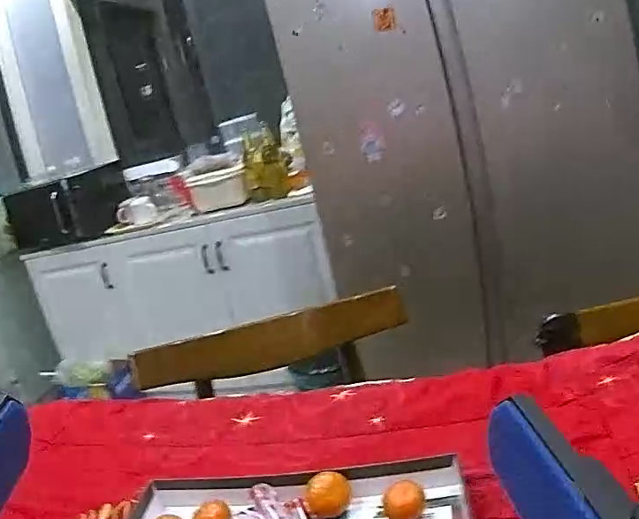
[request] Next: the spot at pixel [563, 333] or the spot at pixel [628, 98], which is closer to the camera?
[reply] The spot at pixel [563, 333]
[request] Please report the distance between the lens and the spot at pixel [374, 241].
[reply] Approx. 140 centimetres
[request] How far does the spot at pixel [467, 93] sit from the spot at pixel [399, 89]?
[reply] Approx. 17 centimetres
